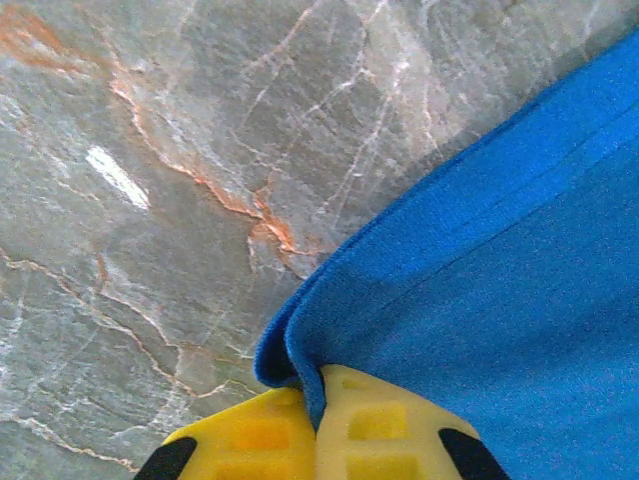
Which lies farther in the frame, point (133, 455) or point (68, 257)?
point (133, 455)

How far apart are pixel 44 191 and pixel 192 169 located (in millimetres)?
27

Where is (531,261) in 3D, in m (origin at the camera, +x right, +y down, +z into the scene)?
(0.045, 0.004, 0.080)

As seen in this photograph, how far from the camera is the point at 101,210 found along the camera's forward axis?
0.072 meters

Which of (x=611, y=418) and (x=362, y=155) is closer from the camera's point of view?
(x=362, y=155)

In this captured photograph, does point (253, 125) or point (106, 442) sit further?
point (106, 442)

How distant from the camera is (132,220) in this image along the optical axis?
7.3 centimetres

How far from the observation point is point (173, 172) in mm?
70

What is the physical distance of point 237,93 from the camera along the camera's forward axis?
0.066 meters

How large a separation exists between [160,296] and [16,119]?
0.129 feet

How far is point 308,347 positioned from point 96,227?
47 millimetres

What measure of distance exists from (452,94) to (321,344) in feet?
0.178

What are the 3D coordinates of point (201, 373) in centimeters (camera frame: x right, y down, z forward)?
(-2.5, 3.0, 8.8)

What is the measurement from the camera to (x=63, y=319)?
8.0cm

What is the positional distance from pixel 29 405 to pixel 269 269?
0.209ft

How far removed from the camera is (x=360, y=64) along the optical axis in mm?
66

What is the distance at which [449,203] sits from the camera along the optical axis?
73mm

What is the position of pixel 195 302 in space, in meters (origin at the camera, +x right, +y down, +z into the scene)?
(-0.025, 0.013, 0.081)

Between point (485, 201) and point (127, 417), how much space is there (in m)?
0.092

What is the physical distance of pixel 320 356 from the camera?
83mm

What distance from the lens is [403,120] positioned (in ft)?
0.230
